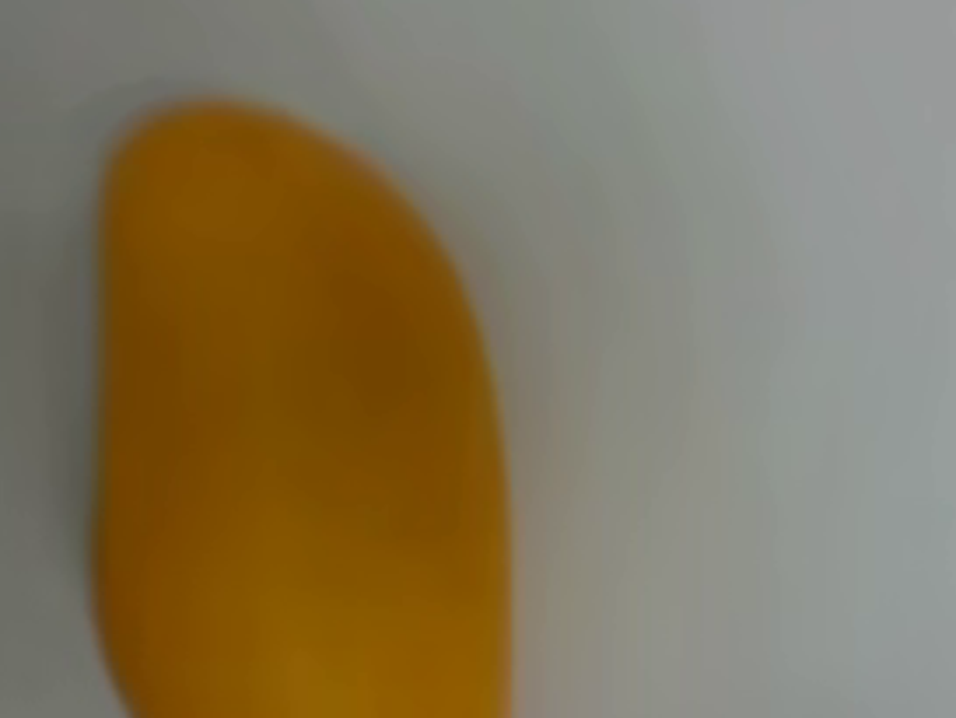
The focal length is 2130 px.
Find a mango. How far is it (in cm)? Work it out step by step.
Pixel: (299, 485)
Opposite edges: (99, 492), (506, 492)
Size in the image = 506 − 99 = 407 px
True size ≈ 6.4 cm
Depth = focal length × true size ÷ size in the image = 2130 × 6.4 ÷ 407 = 33.5 cm
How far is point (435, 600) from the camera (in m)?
0.328
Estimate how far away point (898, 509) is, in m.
0.335
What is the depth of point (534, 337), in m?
0.350
